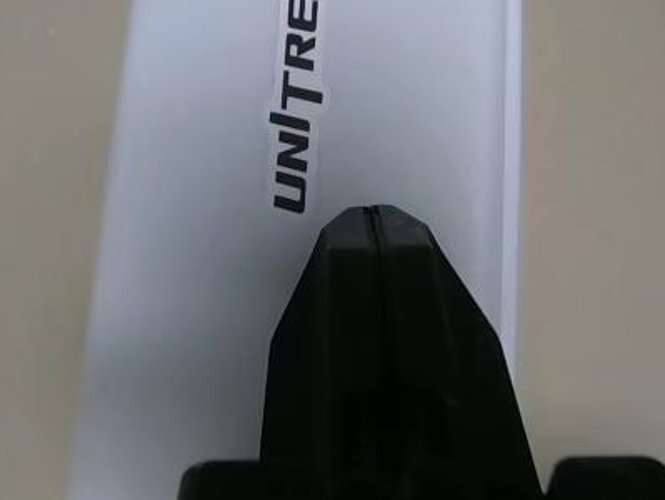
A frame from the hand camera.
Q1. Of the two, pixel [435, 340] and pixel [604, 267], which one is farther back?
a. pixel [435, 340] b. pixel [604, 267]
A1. b

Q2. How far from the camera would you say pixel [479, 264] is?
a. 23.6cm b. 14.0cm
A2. b

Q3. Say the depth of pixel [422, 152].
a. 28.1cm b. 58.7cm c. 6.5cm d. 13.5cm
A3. d

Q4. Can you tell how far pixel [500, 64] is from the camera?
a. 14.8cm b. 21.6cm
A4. a

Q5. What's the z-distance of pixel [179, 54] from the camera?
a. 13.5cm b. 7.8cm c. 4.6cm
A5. a

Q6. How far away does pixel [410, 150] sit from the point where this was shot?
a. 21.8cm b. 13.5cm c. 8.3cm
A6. b

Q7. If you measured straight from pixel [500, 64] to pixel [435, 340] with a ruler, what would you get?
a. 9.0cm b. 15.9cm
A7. a

